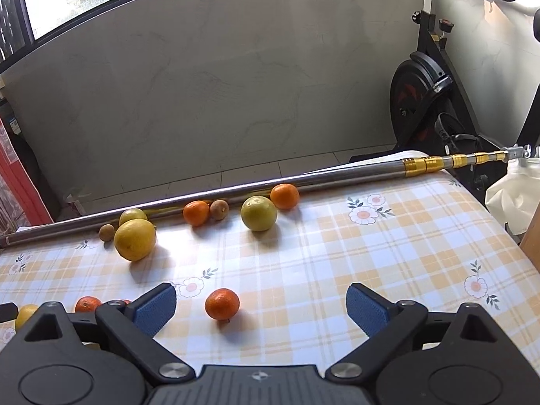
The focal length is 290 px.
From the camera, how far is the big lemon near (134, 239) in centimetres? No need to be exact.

Approximately 36 centimeters.

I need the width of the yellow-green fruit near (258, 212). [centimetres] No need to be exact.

Approximately 5 centimeters.

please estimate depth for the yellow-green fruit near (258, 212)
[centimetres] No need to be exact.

Approximately 37 centimeters.

